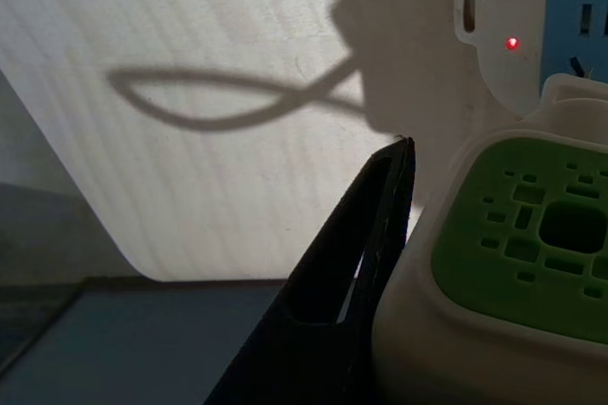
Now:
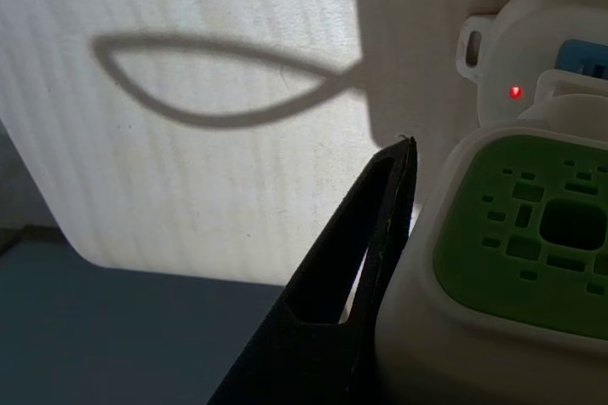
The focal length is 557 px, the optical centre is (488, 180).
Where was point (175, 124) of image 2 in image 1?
[207, 129]
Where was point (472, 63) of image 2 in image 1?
[469, 28]
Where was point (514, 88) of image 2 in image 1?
[511, 40]
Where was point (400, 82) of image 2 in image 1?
[407, 57]
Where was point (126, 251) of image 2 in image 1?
[178, 260]
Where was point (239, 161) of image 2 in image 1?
[270, 156]
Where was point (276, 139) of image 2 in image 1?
[300, 130]
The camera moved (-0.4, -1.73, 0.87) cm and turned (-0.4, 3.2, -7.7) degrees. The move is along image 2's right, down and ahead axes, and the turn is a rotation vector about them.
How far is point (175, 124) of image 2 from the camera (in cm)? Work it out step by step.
In image 1: (207, 129)
Lens distortion: small
With the camera's turn undone = (207, 129) rotated by (0.4, -3.2, 7.7) degrees = (177, 83)
Parallax in y = 83 − 124 = -41 px
Pixels from centre = 83 − 180 = -97 px
Depth = (focal length × move down − pixels from centre × move ahead) ÷ parallax = (557 × (-1.73) − (-97) × 0.87) ÷ (-41) = (-963.61 − (-84.39)) ÷ (-41) = -879.22 ÷ (-41) = 21.4 cm
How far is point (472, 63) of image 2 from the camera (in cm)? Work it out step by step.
In image 1: (469, 28)
Lens distortion: small
With the camera's turn undone = (469, 28) rotated by (0.4, -3.2, 7.7) degrees = (459, 20)
Parallax in y = 20 − 63 = -43 px
Pixels from centre = 20 − 180 = -160 px
Depth = (focal length × move down − pixels from centre × move ahead) ÷ parallax = (557 × (-1.73) − (-160) × 0.87) ÷ (-43) = (-963.61 − (-139.2)) ÷ (-43) = -824.41 ÷ (-43) = 19.2 cm
